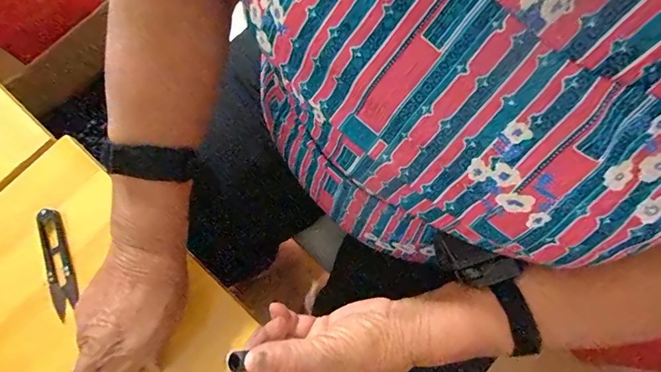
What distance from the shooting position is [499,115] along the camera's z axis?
179 mm

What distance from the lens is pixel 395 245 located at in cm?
32.6

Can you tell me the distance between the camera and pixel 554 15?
5.57 inches

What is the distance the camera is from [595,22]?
0.138m

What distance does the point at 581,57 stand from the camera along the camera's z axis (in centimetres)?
14.6

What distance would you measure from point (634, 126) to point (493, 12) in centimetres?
7.5

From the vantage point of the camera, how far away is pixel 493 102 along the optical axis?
0.177 meters

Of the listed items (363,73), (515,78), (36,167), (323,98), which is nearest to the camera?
(515,78)

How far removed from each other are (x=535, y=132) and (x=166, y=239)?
261mm

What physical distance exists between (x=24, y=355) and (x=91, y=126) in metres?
0.534

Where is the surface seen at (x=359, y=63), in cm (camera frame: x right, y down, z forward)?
(1.6, -6.5, 19.7)

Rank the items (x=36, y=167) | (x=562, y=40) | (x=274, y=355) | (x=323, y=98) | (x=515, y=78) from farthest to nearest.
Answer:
(x=36, y=167) > (x=274, y=355) > (x=323, y=98) > (x=515, y=78) > (x=562, y=40)

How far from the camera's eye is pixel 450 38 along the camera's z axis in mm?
172

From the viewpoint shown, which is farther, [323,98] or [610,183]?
[323,98]

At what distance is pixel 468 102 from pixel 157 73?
0.205 m

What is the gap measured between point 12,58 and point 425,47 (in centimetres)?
79.8

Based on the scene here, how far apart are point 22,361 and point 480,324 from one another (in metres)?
0.389

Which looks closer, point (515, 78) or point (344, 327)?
point (515, 78)

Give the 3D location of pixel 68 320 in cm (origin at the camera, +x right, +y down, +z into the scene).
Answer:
(-23.8, 12.2, 33.9)

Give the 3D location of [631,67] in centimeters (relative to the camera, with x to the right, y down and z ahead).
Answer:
(11.3, -4.4, 14.0)

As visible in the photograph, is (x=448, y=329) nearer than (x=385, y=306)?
Yes

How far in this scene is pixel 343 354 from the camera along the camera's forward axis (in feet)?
0.832

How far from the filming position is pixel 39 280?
0.349m
